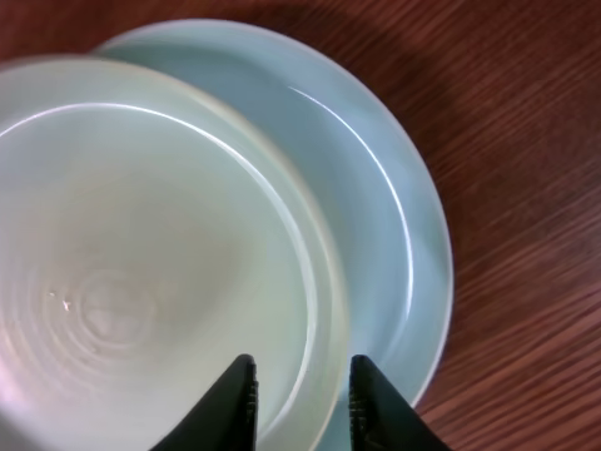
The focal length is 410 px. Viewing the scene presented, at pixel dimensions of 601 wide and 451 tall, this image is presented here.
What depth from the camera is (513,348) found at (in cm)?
16.0

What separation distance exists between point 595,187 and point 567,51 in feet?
0.161

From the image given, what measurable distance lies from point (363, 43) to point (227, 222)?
8.6 centimetres

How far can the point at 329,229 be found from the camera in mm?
159

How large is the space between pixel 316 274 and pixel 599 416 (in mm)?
125

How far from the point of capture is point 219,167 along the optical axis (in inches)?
6.03

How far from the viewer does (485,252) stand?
15.6 centimetres

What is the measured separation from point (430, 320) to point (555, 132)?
0.083 metres

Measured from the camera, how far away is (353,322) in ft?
0.541

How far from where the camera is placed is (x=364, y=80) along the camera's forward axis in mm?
155

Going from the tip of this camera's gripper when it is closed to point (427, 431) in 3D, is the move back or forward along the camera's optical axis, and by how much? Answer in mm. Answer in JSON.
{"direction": "back", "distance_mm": 34}

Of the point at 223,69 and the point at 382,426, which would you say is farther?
the point at 223,69

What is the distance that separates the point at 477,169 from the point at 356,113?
5.1 centimetres

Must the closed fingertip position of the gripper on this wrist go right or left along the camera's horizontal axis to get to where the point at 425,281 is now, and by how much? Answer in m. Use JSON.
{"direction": "right", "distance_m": 0.048}

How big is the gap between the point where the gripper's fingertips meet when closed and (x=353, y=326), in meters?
0.074

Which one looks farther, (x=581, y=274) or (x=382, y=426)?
(x=581, y=274)

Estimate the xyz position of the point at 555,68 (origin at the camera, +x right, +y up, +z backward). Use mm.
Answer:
(90, 56, -142)

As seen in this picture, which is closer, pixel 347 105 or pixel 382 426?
pixel 382 426

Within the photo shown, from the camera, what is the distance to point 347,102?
0.148 m

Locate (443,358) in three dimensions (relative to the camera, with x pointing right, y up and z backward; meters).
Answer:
(0.059, -0.055, -0.166)

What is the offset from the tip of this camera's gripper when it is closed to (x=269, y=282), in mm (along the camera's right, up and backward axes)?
(-12, 12, -65)

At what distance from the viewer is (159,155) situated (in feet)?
0.508

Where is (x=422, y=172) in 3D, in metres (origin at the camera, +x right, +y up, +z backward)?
(0.045, 0.019, -0.149)

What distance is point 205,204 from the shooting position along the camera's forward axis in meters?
0.157
